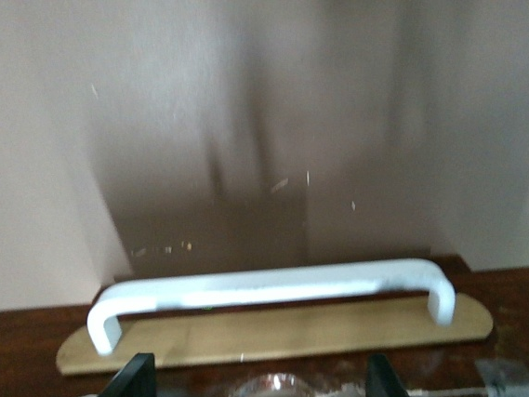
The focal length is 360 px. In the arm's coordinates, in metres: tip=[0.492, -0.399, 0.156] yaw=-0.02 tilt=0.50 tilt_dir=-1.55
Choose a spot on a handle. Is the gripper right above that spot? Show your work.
Handle: at (271, 289)
Spot straight below the gripper: (263, 302)
Gap right in the image: about 0.005 m
Gap up in the image: about 0.008 m
Image right, in the arm's axes = (cos(yaw), sin(yaw)) = (cos(-0.02), sin(-0.02)) = (1.000, -0.020)
Image up, in the arm's axes = (-sin(yaw), cos(yaw)) = (0.020, 1.000)
Move = gap right * image right + gap up * image up = 0.005 * (1.000, -0.020) + 0.008 * (0.020, 1.000) = (0.005, 0.008) m
New position = tip + move = (0.492, -0.399) + (0.005, 0.008) = (0.497, -0.391) m
Distance to move = sqrt(0.005^2 + 0.008^2) = 0.009 m
Lined up (within 0.02 m)? 0.009 < 0.02, so yes
